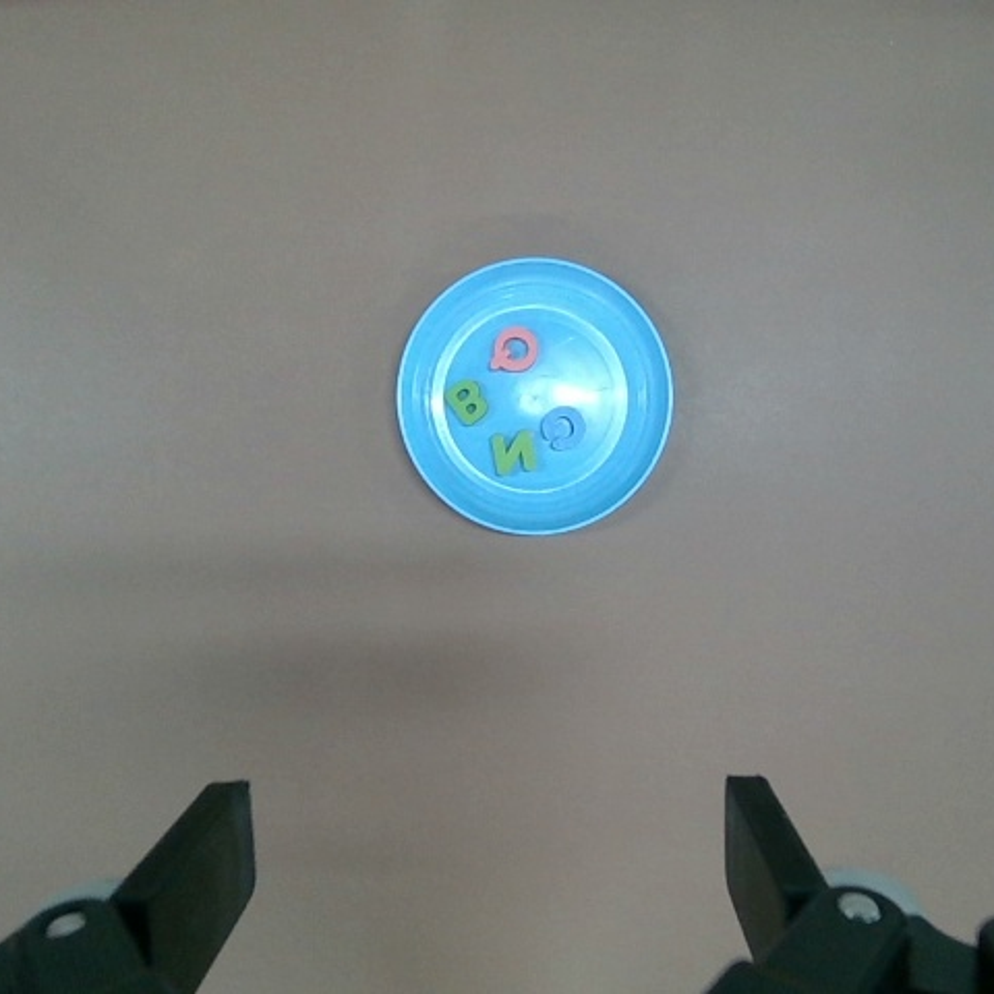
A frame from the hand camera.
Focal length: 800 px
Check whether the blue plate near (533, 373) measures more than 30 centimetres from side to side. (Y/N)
N
